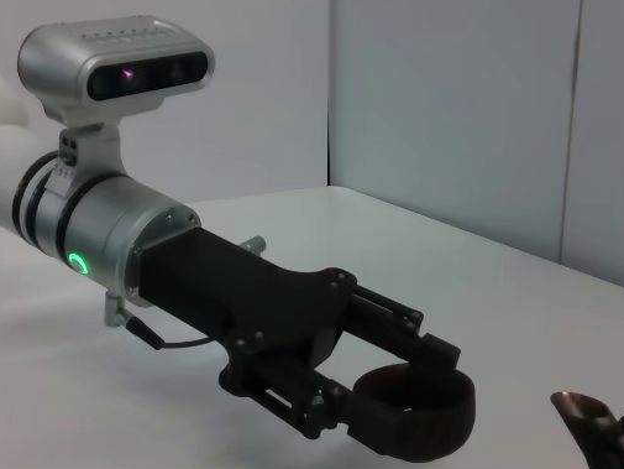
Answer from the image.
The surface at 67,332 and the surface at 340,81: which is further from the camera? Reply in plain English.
The surface at 340,81 is the more distant one.

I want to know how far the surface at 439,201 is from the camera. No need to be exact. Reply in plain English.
Estimated at 818 millimetres.

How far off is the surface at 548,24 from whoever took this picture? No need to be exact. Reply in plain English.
656 millimetres from the camera.

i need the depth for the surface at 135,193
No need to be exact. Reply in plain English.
It's 368 millimetres away.

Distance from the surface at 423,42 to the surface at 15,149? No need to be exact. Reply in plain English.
It comes to 502 millimetres.

